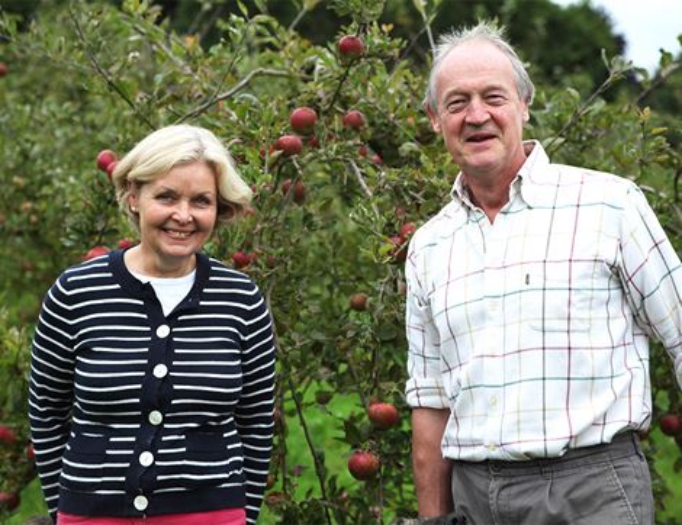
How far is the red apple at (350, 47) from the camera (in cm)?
346.9
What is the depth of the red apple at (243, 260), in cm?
330.3
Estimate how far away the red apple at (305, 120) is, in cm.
349.8
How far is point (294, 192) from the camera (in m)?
3.684
